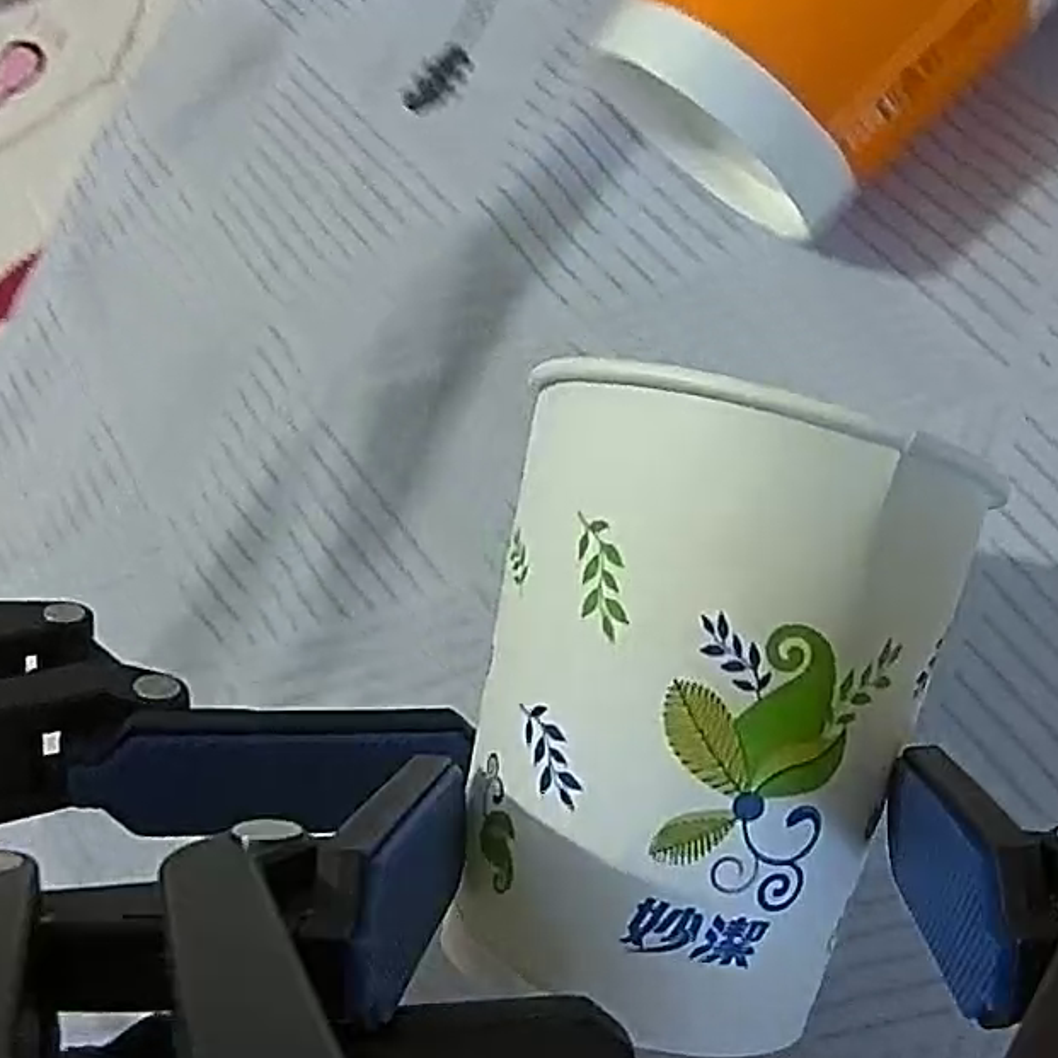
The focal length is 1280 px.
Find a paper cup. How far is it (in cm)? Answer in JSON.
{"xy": [726, 678], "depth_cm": 12.9}
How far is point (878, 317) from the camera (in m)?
0.25
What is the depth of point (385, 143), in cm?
32.7
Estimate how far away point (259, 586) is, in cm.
27.6
